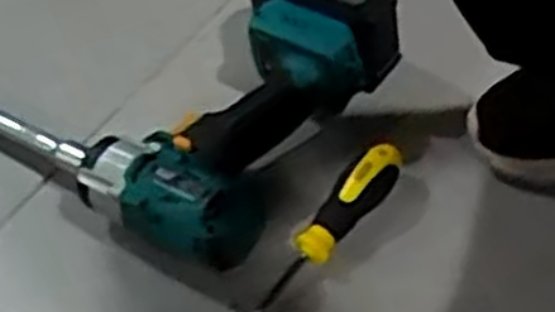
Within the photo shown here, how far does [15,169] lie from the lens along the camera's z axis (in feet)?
2.34

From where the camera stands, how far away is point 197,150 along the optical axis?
25.92 inches

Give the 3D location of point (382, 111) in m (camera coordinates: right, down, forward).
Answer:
(0.080, -0.034, 0.725)

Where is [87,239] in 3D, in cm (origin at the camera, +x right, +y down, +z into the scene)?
(-12.9, 5.7, 66.7)

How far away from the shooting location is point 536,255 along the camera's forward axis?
628 millimetres

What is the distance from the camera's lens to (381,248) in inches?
25.79

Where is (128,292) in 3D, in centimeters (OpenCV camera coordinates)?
(-9.7, 9.0, 63.6)

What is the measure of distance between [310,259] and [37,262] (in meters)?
0.19

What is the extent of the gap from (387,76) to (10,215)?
0.29 metres

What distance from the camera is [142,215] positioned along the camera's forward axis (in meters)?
0.62

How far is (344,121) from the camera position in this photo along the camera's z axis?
720 millimetres

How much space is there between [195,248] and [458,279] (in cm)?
17.6

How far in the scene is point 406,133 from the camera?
0.72 meters

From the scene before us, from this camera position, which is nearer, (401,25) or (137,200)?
(137,200)

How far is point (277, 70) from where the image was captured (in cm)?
69.7

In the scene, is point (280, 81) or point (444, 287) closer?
point (444, 287)

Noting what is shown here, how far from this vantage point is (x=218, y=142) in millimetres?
665

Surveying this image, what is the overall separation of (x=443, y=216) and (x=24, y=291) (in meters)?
0.29

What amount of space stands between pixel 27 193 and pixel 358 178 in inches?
9.39

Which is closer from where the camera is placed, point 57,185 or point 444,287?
point 444,287

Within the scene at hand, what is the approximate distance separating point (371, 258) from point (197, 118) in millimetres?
159
